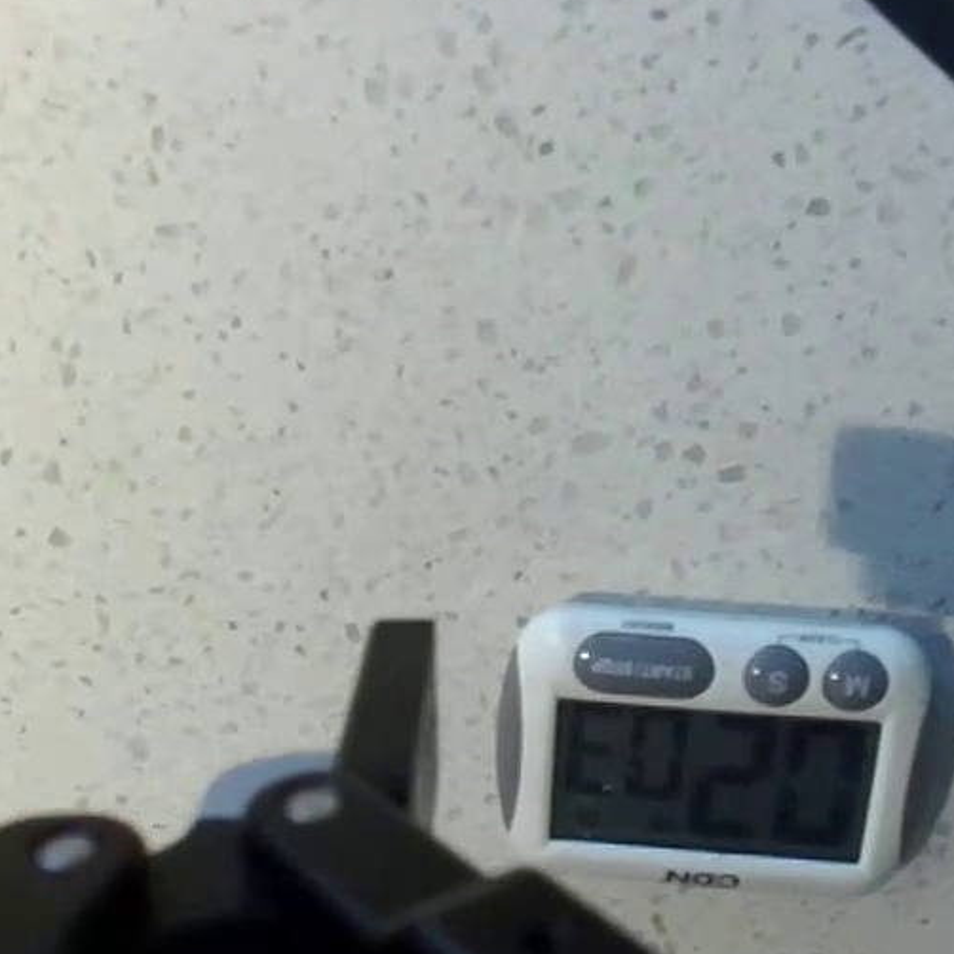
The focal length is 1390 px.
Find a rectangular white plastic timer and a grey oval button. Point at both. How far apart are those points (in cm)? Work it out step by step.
Rectangular white plastic timer: at (717, 751), depth: about 27.6 cm
Grey oval button: at (643, 662), depth: about 27.1 cm
Gap in the image plane: about 2.4 cm
Depth gap = 27.6 - 27.1 = 0.5 cm
Distance = sqrt(gap in the image plane^2 + depth gap^2) = sqrt(2.4^2 + 0.5^2) = 2.5 cm
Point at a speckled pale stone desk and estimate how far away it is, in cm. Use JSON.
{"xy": [95, 310], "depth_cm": 26.7}
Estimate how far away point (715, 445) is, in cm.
26.8
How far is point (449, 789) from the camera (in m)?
0.303
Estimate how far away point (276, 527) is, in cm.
28.2
